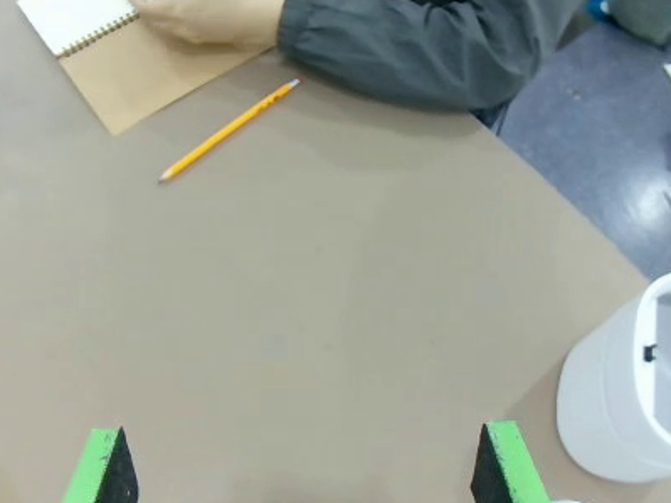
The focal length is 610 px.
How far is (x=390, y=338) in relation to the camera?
50.4 cm

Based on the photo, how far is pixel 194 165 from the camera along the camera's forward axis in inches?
22.31

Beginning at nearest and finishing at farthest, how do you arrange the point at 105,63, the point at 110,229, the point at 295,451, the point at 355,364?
the point at 295,451 → the point at 355,364 → the point at 110,229 → the point at 105,63

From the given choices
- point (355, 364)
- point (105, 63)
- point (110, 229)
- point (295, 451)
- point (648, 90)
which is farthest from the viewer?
point (648, 90)

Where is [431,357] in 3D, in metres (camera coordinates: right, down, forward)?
(0.080, 0.087, 0.499)

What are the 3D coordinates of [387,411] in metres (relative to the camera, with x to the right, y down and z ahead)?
(0.042, 0.127, 0.477)

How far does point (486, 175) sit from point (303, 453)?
12.30 inches

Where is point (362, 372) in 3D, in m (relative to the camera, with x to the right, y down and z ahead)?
(0.022, 0.098, 0.489)

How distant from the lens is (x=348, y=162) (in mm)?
578

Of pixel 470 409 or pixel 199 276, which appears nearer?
pixel 470 409

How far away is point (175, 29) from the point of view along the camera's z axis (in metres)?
0.58

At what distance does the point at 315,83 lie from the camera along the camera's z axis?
2.030ft

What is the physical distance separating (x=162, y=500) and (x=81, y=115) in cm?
39.1

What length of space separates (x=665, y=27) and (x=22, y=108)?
2075mm

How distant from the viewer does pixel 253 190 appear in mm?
558

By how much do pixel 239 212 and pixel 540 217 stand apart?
0.929ft

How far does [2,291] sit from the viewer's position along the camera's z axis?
19.67 inches

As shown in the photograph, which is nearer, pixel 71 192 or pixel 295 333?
pixel 295 333

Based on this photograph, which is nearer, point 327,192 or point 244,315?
point 244,315

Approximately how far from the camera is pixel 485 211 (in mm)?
563

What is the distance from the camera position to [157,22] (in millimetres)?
586

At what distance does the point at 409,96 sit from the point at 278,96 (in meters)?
0.13

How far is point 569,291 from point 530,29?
0.834 ft
